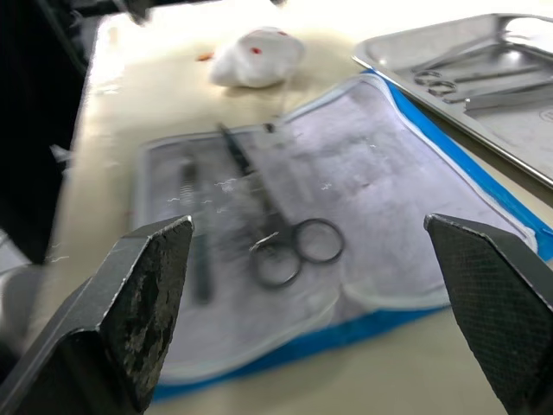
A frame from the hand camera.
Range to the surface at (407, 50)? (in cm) 30.7
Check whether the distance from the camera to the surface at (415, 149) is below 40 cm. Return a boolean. True
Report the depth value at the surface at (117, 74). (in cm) 34.0
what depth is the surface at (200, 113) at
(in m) 0.261
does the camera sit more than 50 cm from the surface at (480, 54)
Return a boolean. False
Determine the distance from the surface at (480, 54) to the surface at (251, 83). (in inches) 8.3
